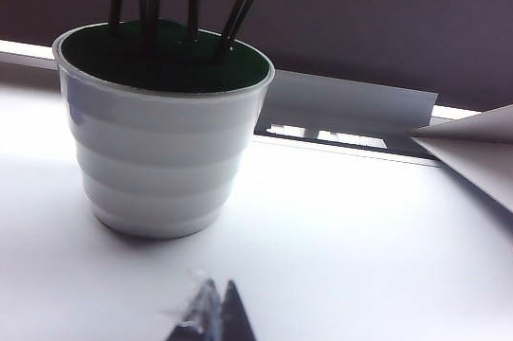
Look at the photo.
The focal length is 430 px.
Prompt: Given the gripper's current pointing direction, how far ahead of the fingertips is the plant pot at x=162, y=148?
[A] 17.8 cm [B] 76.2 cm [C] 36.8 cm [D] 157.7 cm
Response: [A]

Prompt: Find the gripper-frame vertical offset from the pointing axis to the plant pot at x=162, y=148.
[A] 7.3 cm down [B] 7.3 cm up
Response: [A]

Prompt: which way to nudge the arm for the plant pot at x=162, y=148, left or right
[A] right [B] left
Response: [B]

